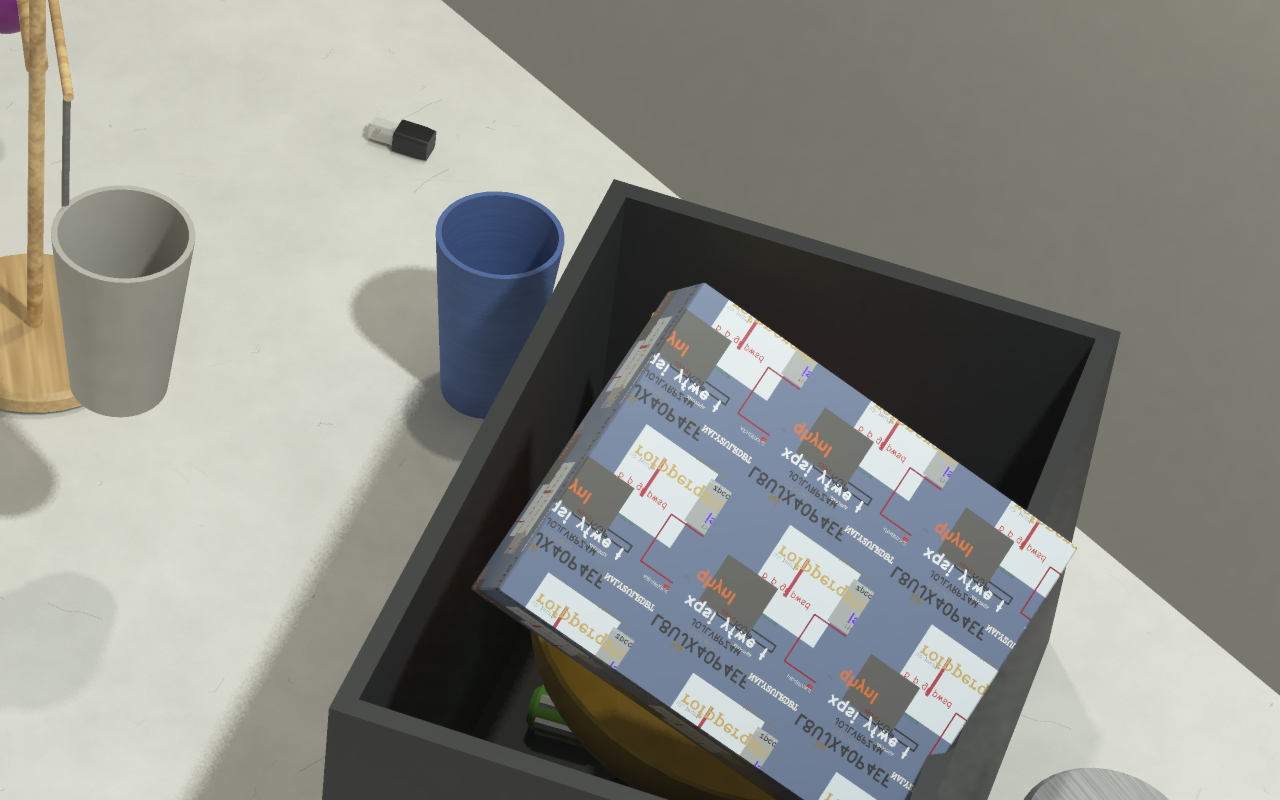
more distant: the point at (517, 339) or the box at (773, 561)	point at (517, 339)
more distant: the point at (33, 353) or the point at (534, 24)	point at (534, 24)
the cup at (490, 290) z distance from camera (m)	2.4
